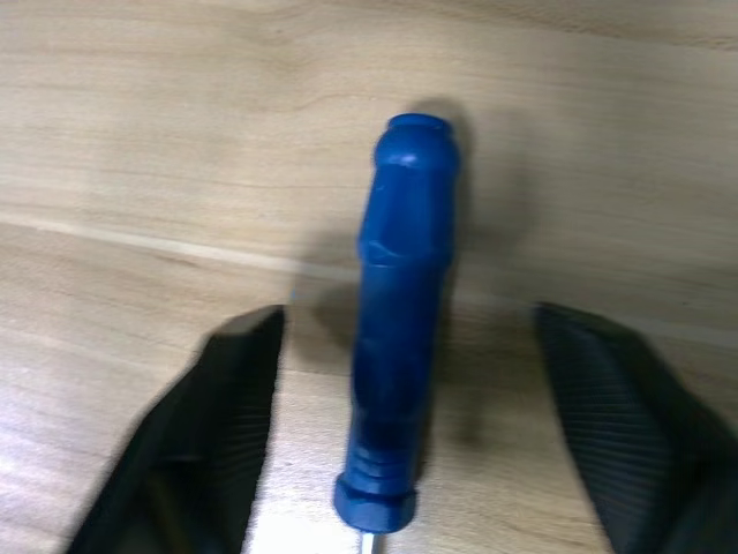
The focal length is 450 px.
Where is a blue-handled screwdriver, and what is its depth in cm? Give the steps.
Pixel: (404, 336)
Edge pixels: (358, 321), (438, 330)
Apparent size = √((438 − 358)² + (330 − 321)²) = 81 px
Real size ≈ 1.7 cm
Depth = focal length × real size ÷ apparent size = 450 × 1.7 ÷ 81 = 9.4 cm
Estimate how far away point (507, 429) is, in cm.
10.0
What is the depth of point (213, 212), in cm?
11.8
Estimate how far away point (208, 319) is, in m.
0.116
